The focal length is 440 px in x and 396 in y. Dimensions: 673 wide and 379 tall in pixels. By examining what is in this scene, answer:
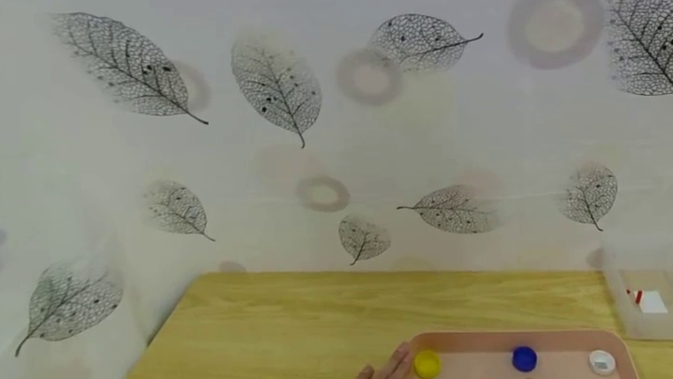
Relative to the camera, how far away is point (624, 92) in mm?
435

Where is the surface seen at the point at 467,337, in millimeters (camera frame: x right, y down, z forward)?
(167, 211, 571)

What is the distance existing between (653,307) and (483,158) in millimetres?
337

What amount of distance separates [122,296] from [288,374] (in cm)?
25.0

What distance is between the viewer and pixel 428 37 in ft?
1.454

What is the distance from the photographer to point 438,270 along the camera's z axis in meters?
0.706

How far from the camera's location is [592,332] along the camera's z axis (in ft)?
1.671

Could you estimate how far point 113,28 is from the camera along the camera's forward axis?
54.1 cm

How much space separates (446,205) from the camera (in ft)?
1.972

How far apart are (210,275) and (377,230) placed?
0.300 m

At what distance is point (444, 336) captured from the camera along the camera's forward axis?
577 millimetres

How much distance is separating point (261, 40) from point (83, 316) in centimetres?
42.8

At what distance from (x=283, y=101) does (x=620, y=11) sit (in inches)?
15.21

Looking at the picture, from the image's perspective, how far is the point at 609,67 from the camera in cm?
42.1

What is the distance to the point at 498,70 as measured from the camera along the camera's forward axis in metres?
0.449

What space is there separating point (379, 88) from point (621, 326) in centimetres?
46.9

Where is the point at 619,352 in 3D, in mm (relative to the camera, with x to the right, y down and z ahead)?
(334, 220, 492)

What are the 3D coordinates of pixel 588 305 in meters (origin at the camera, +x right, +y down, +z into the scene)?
(0.353, 0.186, 0.587)
